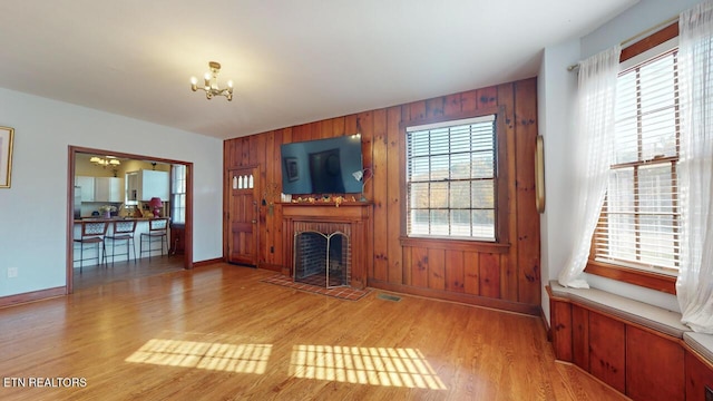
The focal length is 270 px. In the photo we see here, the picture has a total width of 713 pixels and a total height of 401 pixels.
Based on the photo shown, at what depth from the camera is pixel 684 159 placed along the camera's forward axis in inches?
60.9

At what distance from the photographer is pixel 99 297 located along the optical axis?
137 inches

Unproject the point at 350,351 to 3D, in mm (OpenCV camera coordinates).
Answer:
(-51, 1260, 2221)

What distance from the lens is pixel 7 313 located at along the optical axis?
3018 mm

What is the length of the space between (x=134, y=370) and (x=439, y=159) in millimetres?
3586

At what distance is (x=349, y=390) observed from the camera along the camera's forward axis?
1.76m

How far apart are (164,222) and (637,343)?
8059 millimetres

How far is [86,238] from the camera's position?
5.04 meters

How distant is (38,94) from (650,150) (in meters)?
6.37

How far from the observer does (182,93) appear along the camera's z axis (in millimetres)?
3348

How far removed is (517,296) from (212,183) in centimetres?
571

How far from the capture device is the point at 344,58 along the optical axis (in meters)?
2.58

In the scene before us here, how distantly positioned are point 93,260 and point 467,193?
716cm

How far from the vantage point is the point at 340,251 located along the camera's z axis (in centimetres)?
429

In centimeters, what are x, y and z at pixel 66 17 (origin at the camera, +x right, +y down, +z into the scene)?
(-214, -135, 196)

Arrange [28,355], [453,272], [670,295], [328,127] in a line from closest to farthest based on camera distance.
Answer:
[670,295], [28,355], [453,272], [328,127]

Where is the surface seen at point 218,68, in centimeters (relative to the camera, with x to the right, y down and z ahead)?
(-141, -135, 272)

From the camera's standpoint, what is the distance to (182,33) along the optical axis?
2174 millimetres

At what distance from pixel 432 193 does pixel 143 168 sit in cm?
772

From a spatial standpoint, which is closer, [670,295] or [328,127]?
[670,295]

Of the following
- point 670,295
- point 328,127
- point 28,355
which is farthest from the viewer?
point 328,127

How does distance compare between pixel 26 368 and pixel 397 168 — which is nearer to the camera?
pixel 26 368
